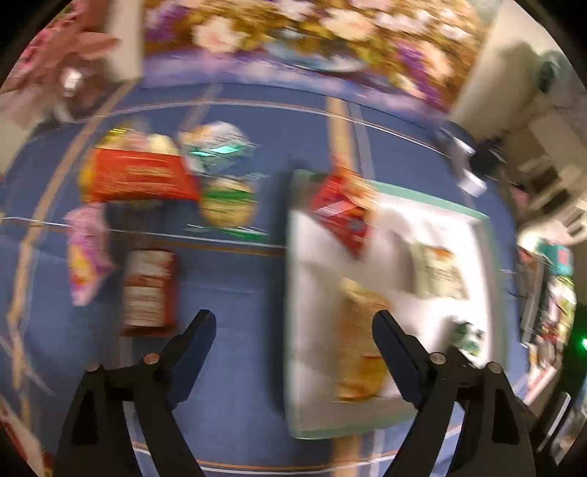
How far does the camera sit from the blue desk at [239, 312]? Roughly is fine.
Around 7in.
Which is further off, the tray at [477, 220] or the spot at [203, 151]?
The tray at [477, 220].
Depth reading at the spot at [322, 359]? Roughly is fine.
Around 7in.
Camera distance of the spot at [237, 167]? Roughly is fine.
Around 9in.
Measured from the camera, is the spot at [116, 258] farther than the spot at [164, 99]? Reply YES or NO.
NO.
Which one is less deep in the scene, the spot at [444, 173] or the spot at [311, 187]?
The spot at [311, 187].
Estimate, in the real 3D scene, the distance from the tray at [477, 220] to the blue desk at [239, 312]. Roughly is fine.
Around 14in.
